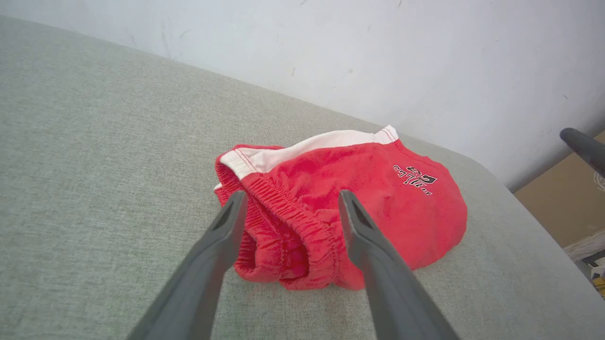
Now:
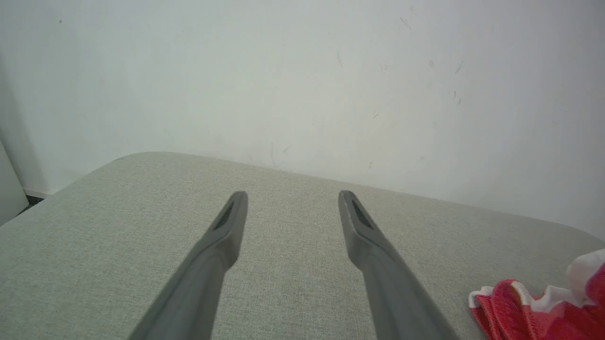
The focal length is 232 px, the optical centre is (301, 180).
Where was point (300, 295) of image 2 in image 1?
[122, 210]
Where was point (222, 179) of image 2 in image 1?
[54, 49]
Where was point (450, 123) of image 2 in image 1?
[387, 33]
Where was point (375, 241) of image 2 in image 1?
on the gripper
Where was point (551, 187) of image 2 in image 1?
[462, 123]
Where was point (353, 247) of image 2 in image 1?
on the gripper
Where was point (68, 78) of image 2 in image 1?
out of view
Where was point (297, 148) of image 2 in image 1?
[199, 32]
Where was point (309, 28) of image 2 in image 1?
out of view
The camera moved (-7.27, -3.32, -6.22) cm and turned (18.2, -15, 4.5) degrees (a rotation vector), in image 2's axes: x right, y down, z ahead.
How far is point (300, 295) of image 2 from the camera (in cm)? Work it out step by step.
Match in image 1: (122, 210)
Lens distortion: small
Without the rotation = (122, 210) rotated by (-18.2, 15, -4.5) degrees = (198, 292)
Disparity in x = 198 - 300 = -102 px
Pixels from centre = 198 - 301 = -103 px
Depth = (focal length * move right - pixels from centre * move ahead) / disparity = (232 * (-7.27) - (-103) * (-6.22)) / (-102) = (-1686.64 - 640.66) / (-102) = -2327.3 / (-102) = 22.8 cm
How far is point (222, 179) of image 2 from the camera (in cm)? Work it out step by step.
Match in image 1: (54, 49)
Lens distortion: too large to triangulate
Depth ~ 39.6 cm
